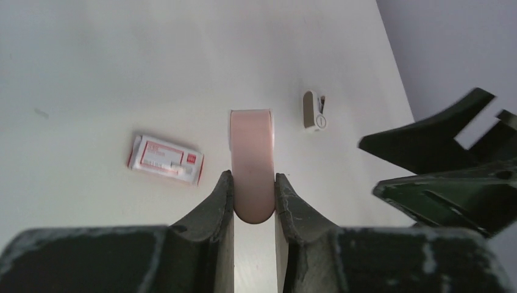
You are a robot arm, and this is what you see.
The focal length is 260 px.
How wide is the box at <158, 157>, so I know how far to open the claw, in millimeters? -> 37
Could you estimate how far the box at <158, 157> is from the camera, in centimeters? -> 29.0
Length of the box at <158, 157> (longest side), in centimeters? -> 7.8
